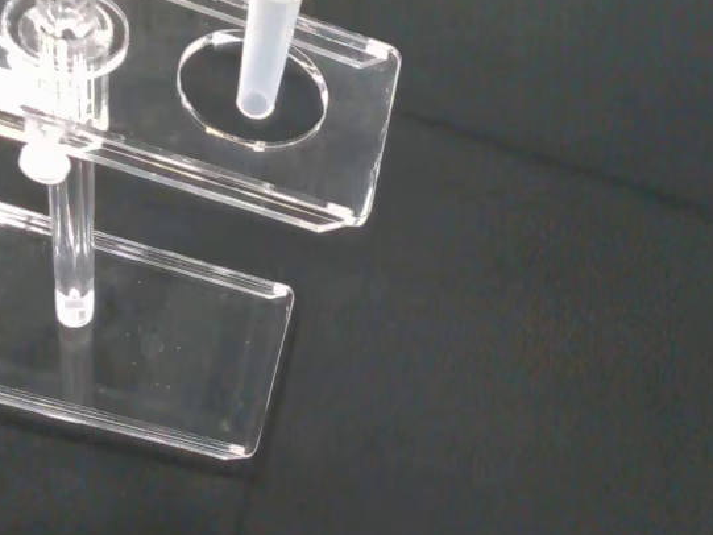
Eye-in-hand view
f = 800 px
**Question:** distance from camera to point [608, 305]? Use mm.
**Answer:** 497

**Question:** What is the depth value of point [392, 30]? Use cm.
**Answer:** 56.9

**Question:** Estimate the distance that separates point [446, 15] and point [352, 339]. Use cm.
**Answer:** 28.6

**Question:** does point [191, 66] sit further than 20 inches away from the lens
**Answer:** no

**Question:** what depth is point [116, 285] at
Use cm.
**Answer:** 40.7

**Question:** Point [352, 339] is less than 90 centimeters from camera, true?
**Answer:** yes

